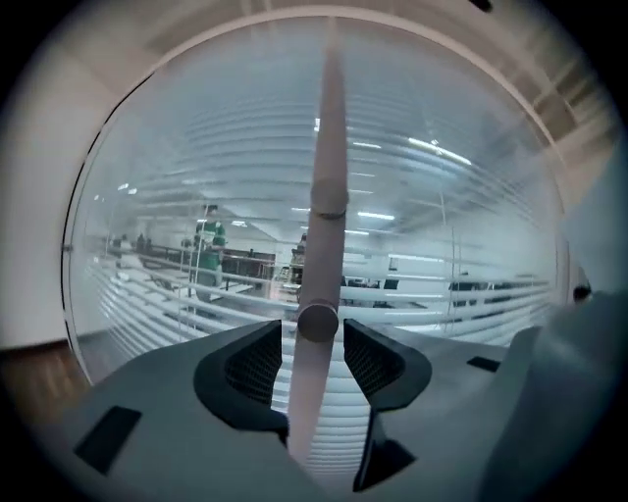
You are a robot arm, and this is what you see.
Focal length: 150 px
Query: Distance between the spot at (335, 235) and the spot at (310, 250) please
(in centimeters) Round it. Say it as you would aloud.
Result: Two centimetres.
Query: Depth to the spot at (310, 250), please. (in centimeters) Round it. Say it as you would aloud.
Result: Twelve centimetres.
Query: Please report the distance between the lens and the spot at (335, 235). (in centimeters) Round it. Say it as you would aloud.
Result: Twelve centimetres.
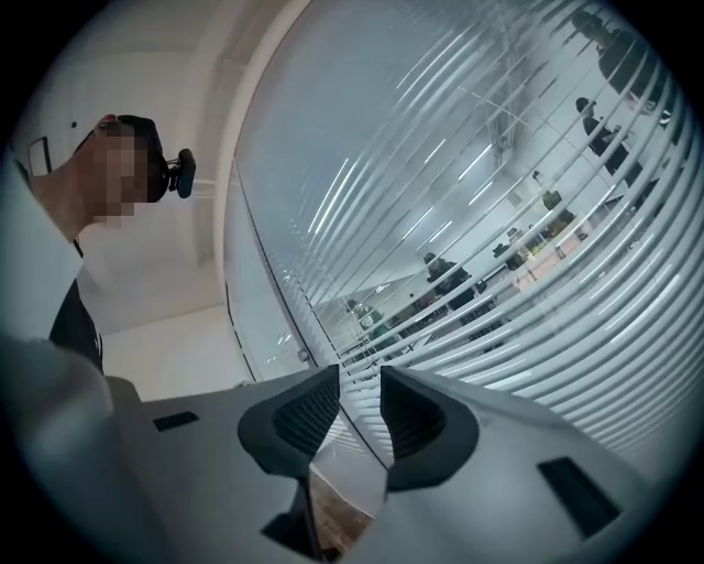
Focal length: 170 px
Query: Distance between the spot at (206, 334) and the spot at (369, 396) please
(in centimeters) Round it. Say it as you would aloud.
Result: Two hundred eleven centimetres.
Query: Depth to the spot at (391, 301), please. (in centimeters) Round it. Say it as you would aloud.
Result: Twenty-two centimetres.
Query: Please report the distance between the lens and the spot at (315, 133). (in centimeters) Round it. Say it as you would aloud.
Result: Twenty-five centimetres.
